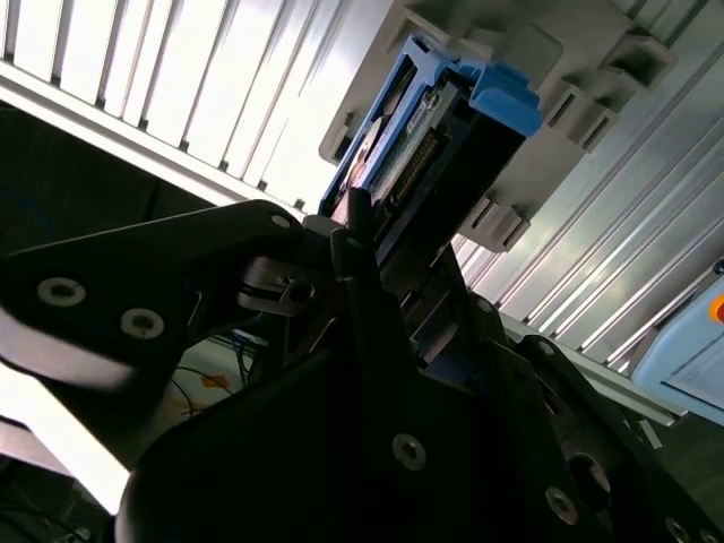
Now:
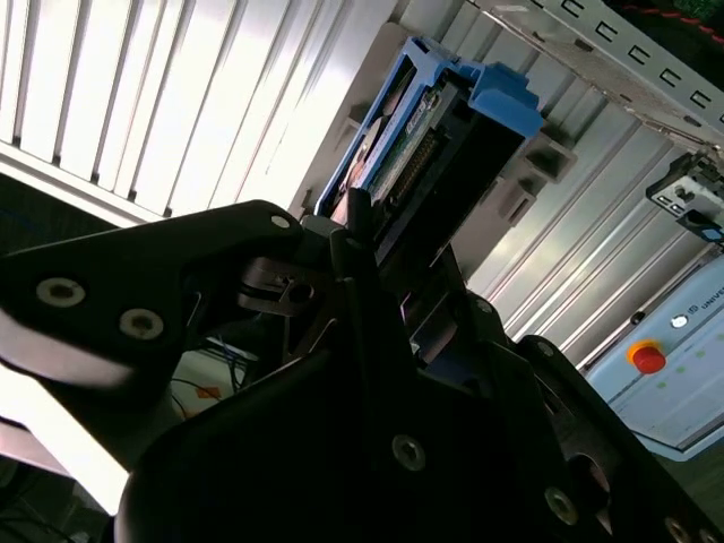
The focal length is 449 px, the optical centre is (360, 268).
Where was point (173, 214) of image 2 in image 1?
[190, 150]
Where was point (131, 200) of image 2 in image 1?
[142, 129]
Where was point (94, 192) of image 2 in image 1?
[100, 120]
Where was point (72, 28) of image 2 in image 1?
out of view
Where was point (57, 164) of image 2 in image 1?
[56, 85]
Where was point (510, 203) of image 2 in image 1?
[586, 124]
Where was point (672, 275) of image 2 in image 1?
out of view
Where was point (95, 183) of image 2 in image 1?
[101, 109]
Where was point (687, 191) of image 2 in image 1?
out of view
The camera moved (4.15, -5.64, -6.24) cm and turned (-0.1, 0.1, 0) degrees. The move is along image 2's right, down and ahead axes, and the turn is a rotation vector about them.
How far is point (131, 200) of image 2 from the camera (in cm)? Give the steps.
Match in image 1: (142, 129)
Lens distortion: small
Corrected for the turn = (142, 129) rotated by (0.1, -0.1, 0) degrees = (141, 128)
Shift in y = 128 − 200 = -72 px
Pixels from centre = 128 − 268 = -140 px
Depth = (focal length × move down − pixels from centre × move ahead) ÷ shift = (449 × (-5.64) − (-140) × (-6.24)) ÷ (-72) = (-2532.36 − 873.6) ÷ (-72) = -3405.96 ÷ (-72) = 47.3 cm
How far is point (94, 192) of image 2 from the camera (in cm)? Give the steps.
Match in image 1: (100, 120)
Lens distortion: small
Corrected for the turn = (100, 120) rotated by (0.1, -0.1, 0) degrees = (99, 119)
Shift in y = 119 − 192 = -73 px
Pixels from centre = 119 − 268 = -149 px
Depth = (focal length × move down − pixels from centre × move ahead) ÷ shift = (449 × (-5.64) − (-149) × (-6.24)) ÷ (-73) = (-2532.36 − 929.76) ÷ (-73) = -3462.12 ÷ (-73) = 47.4 cm
